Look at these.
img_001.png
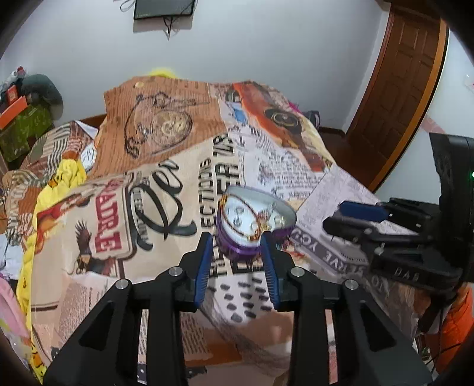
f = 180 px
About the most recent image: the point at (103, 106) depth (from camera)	1.023 m.
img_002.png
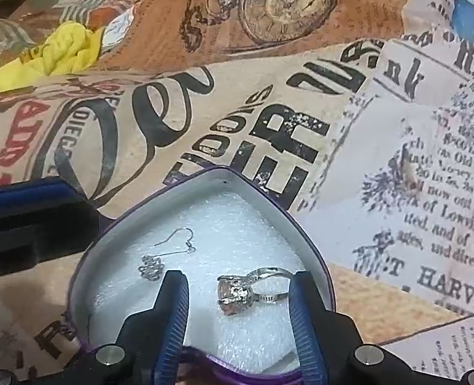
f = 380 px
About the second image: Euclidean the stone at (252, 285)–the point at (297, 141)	0.100 m.
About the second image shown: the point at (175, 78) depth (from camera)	0.284 m.
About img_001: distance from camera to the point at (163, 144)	0.464 m.
